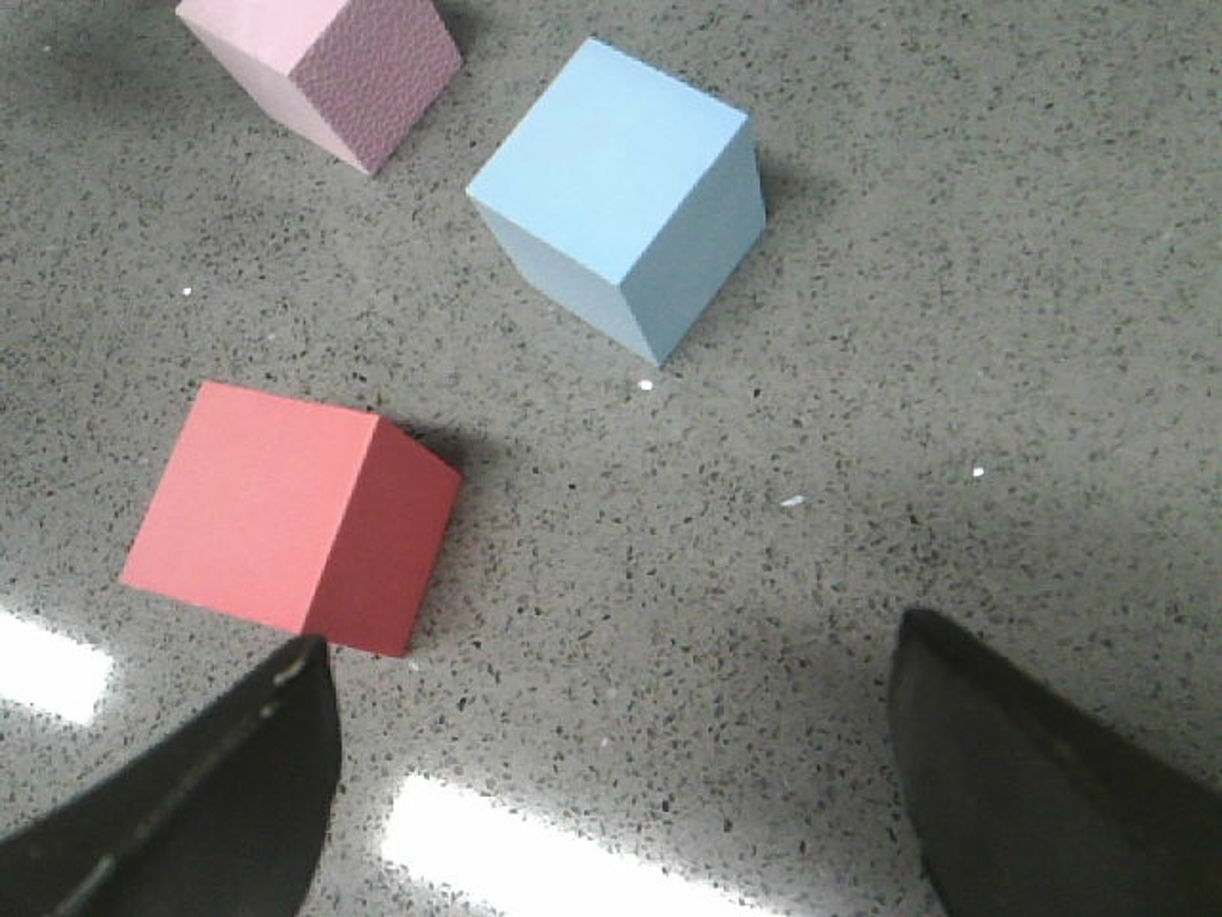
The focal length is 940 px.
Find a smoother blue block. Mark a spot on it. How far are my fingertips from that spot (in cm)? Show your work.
Where the fingertips would meet: pixel (629, 694), depth ≈ 11.7 cm
Smoother blue block: pixel (621, 199), depth ≈ 26.0 cm
Ahead = object depth - fingertip depth = 26.0 - 11.7 = 14.3 cm
Right of the fingertips ≈ 0.1 cm
Down from the fingertips ≈ -9.7 cm
Total distance = √(ahead² + right² + down²) = √(14.3² + 0.1² + (-9.7)²) = 17.3 cm
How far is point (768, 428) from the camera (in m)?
0.294
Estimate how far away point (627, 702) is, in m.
0.277
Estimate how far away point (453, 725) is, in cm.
28.8
